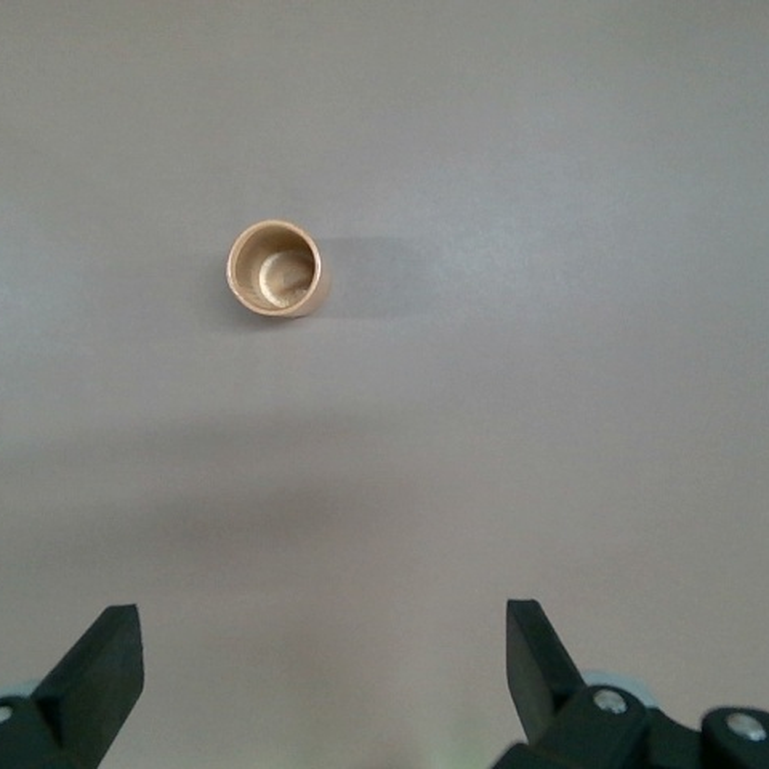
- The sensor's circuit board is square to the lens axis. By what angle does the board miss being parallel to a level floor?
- 6°.
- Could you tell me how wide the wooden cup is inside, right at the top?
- 7.3cm.
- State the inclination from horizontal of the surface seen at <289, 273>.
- 15°.
